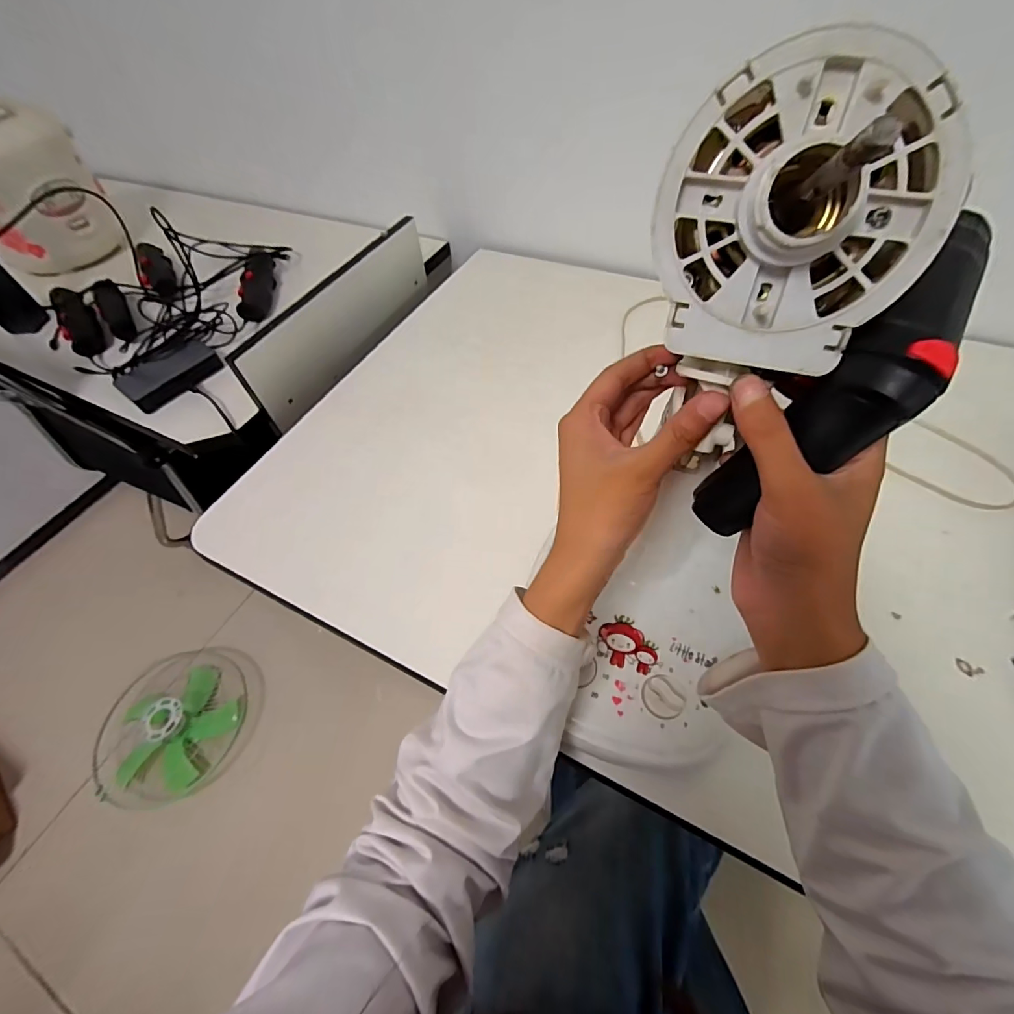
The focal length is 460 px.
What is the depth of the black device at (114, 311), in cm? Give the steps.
Opposite edges: (101, 281), (128, 343)
True span ≈ 11.6 cm
Span in pixels = √((128 − 101)² + (343 − 281)²) = 68 px
Depth = focal length × true span ÷ span in pixels = 460 × 11.6 ÷ 68 = 78.5 cm
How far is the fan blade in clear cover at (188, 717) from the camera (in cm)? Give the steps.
Opposite edges: (237, 650), (116, 805)
True span ≈ 45.8 cm
Span in pixels = √((237 − 116)² + (805 − 650)²) = 197 px
Depth = focal length × true span ÷ span in pixels = 460 × 45.8 ÷ 197 = 106.9 cm
